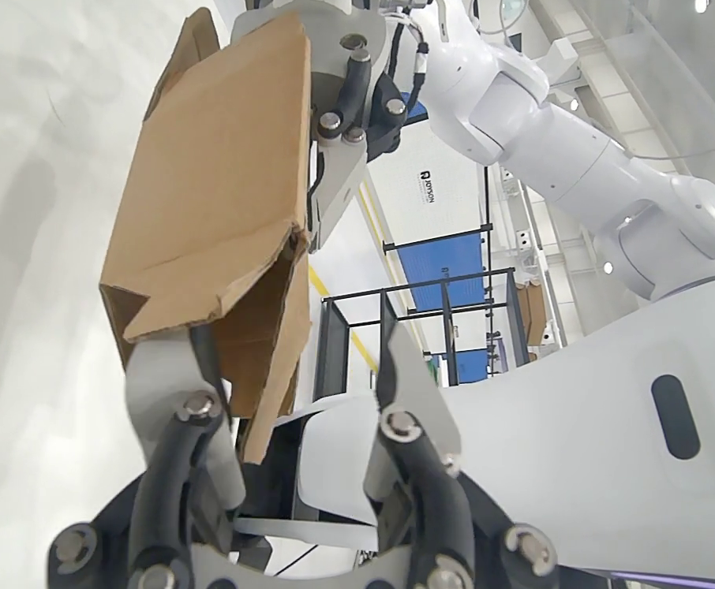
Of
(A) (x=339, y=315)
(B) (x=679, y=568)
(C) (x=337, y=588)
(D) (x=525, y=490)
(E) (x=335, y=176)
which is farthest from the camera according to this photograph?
(A) (x=339, y=315)

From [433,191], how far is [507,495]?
3616 millimetres

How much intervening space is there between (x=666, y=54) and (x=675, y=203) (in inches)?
202.26

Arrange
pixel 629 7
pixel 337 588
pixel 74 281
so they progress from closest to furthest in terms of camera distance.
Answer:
pixel 337 588
pixel 74 281
pixel 629 7

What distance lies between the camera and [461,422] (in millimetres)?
460

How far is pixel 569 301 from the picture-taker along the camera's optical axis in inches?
195.67

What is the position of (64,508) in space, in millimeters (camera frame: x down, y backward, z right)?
(130, -193, -178)

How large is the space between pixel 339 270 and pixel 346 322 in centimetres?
44.7

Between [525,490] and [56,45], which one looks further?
[525,490]

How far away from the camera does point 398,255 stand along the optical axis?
13.518ft

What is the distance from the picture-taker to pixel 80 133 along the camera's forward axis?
10.09 inches

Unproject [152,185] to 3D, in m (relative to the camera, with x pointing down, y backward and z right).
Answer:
(-0.038, -0.124, -0.070)

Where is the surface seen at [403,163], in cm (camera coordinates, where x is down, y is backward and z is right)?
(-118.9, -364.4, 41.2)

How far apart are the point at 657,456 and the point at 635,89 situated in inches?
220.29

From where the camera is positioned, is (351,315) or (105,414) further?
(351,315)

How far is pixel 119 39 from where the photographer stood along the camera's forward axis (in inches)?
12.19

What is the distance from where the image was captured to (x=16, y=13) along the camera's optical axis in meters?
0.22

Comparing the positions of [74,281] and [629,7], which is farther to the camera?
[629,7]

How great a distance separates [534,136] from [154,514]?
19.14 inches

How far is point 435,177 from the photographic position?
369.3 centimetres

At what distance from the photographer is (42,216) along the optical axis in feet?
0.71

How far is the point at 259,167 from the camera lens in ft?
0.36

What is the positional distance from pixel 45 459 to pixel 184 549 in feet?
0.69
